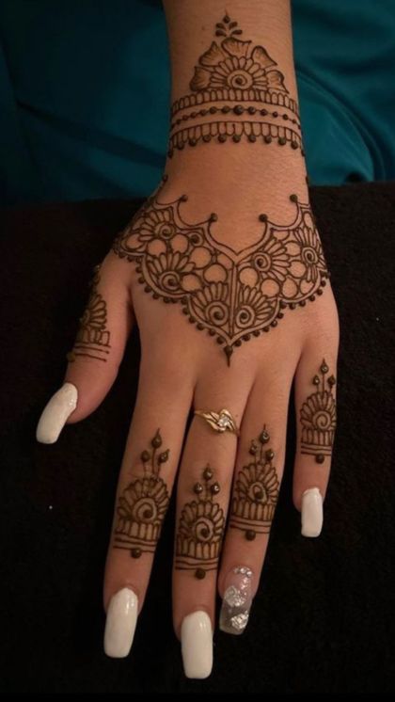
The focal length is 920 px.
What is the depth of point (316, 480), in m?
0.327
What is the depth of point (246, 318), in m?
0.339
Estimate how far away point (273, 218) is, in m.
0.352
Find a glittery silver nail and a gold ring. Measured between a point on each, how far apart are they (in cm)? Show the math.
Glittery silver nail: pixel (236, 600), depth ≈ 31.4 cm
Gold ring: pixel (219, 421), depth ≈ 33.1 cm
Offset across the image ≈ 6.1 cm
Depth offset = 33.1 − 31.4 = 1.7 cm
Straight-line distance = √(offset across the image² + depth offset²) = √(6.1² + 1.7²) = 6.3 cm
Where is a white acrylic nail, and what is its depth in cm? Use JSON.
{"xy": [120, 623], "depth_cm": 31.0}
